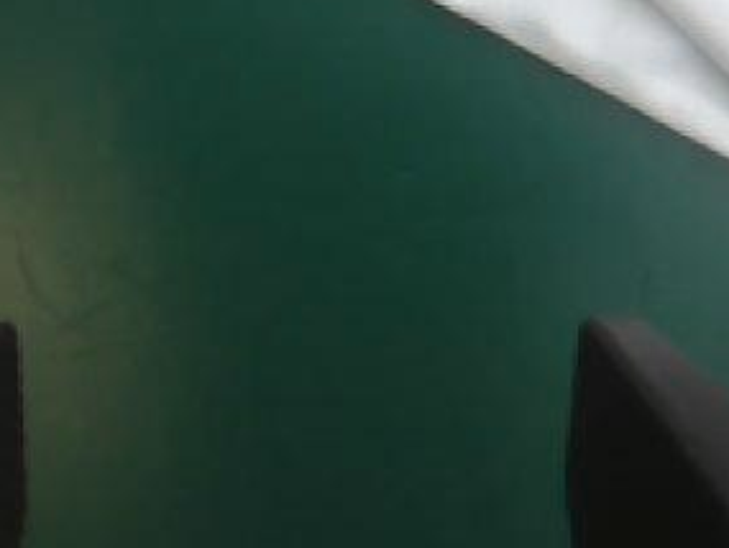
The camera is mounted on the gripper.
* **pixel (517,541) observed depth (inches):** 10.3
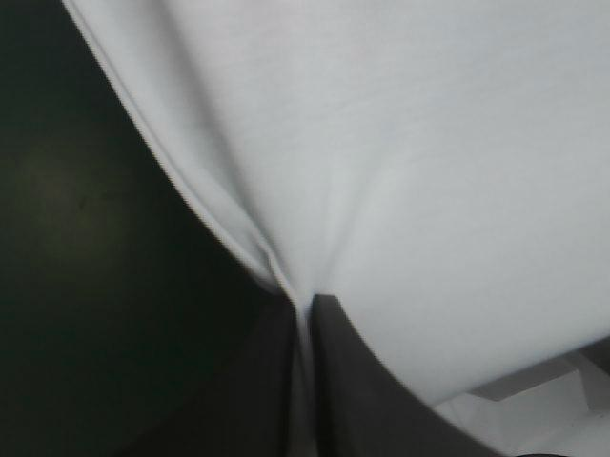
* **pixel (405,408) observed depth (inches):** 2.8
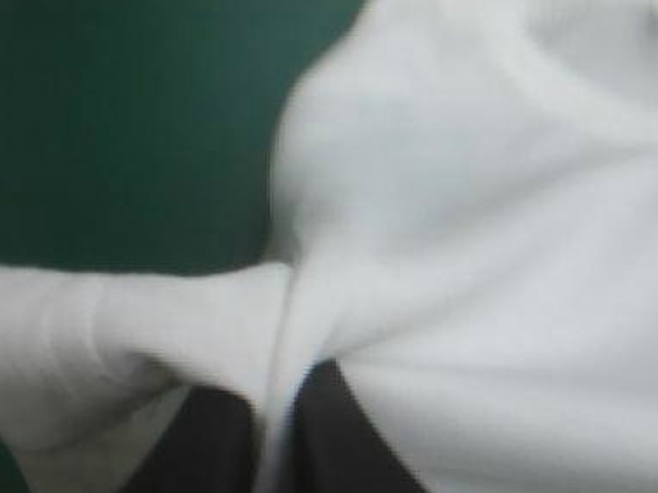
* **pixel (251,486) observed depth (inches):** 4.1
